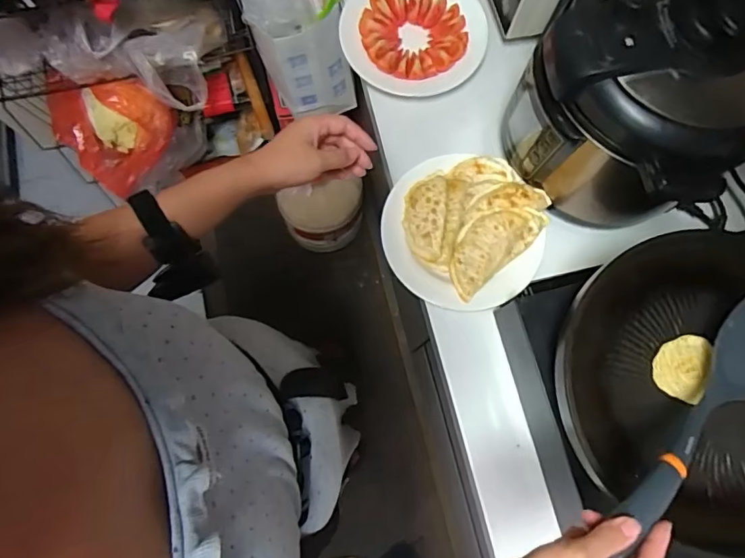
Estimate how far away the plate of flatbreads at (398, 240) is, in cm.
67.7
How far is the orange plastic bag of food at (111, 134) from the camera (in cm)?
95.2
